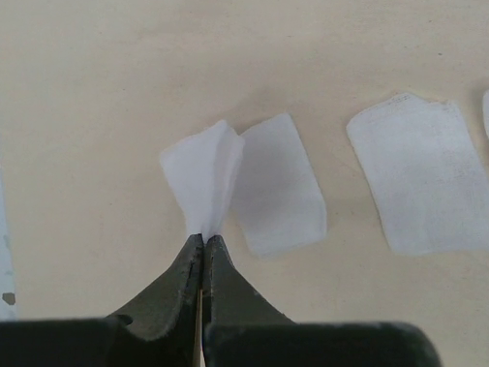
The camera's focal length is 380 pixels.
**Okay, and how long is the cloth at pixel x=411, y=141? Report lengths in millimeters. Digits only.**
74

**Distance, the cloth at pixel x=411, y=141 to the white gauze at pixel x=277, y=201? Report lengths in millimeters. Digits only.**
70

**From this vantage point, how far off is the cloth at pixel x=411, y=141? Report lengths in millimeters. Digits only.**
169

